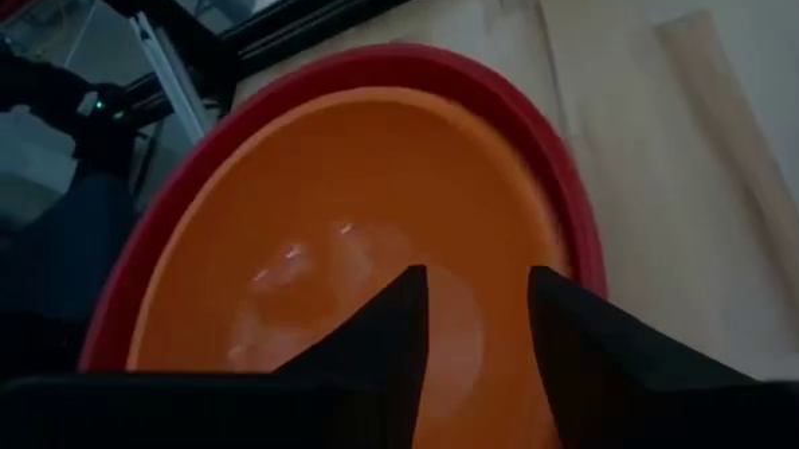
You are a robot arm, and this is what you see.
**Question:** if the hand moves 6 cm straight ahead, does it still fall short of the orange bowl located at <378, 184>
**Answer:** yes

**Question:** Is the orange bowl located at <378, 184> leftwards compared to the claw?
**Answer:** yes

